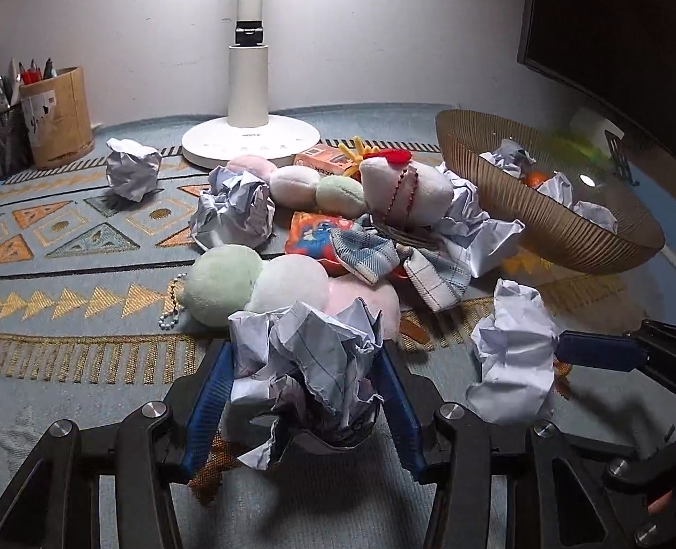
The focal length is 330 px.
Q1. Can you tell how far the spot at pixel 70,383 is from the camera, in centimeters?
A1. around 12.2 centimeters

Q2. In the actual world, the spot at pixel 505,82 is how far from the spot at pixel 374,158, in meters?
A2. around 0.475 meters

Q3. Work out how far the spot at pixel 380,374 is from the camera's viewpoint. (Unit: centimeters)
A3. around 10.8 centimeters

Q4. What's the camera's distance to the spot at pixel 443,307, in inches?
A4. around 6.9 inches

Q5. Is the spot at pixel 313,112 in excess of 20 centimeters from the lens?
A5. yes

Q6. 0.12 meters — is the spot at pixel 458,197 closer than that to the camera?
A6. no

